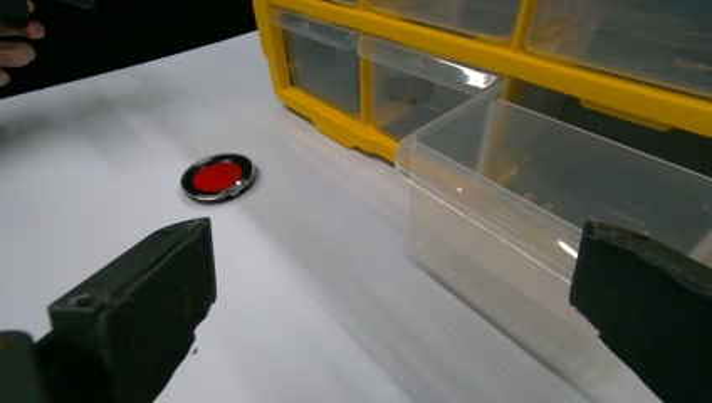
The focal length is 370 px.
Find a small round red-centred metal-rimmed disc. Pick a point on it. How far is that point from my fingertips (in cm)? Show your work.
Where the fingertips would meet: at (384, 222), depth ≈ 11.2 cm
Small round red-centred metal-rimmed disc: at (215, 180), depth ≈ 30.8 cm
Forward = object depth − fingertip depth = 30.8 − 11.2 = 19.6 cm
Right of the fingertips ≈ -12.7 cm
Down from the fingertips ≈ -2.4 cm
Distance = √(forward² + right² + down²) = √(19.6² + (-12.7)² + (-2.4)²) = 23.5 cm
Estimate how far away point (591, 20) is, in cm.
16.9
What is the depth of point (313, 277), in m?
0.24
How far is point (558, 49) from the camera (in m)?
0.18
